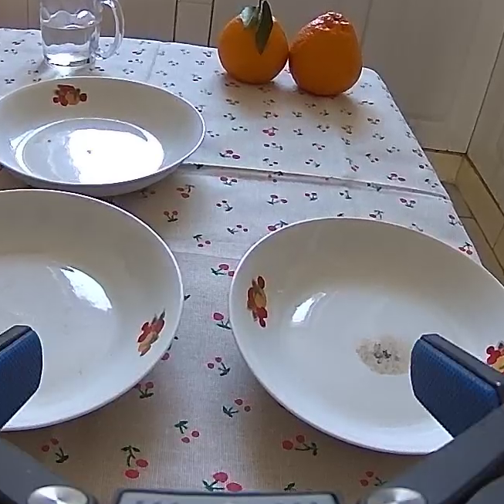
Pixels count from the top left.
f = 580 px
Input: Give your best guess for how wide the orange at [326, 61] is. Use cm.
Output: 7.9
Input: how far is it the white plate at [69, 266] to the fruit-patterned plate at [103, 137]
Use cm.
Output: 16.5
Input: Which of the two, the white plate at [69, 266] or the fruit-patterned plate at [103, 137], is further from the camera?
Output: fruit-patterned plate
